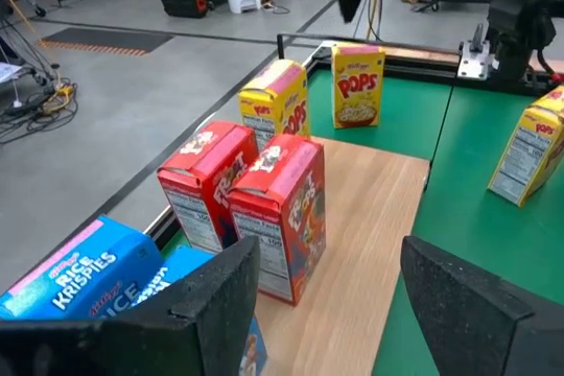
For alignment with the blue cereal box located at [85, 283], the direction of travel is left.
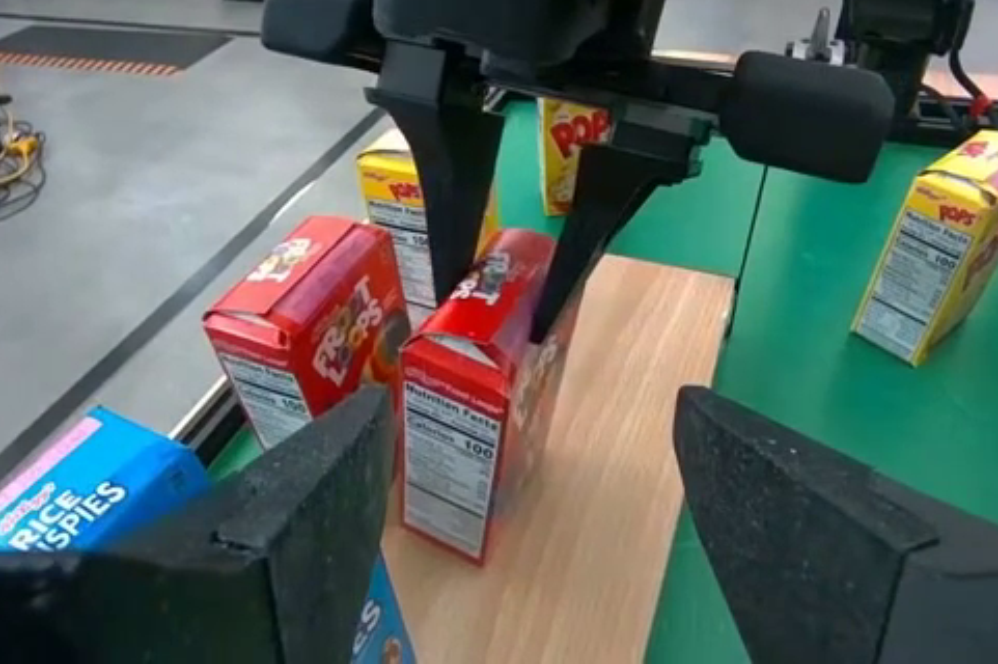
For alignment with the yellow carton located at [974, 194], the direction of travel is right.
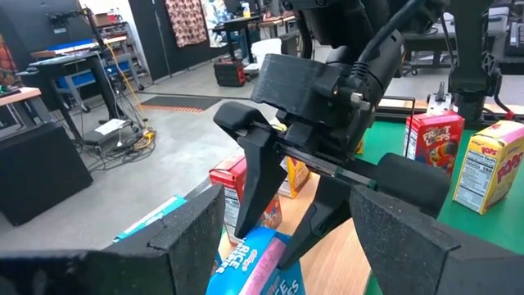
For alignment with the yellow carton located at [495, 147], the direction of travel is right.
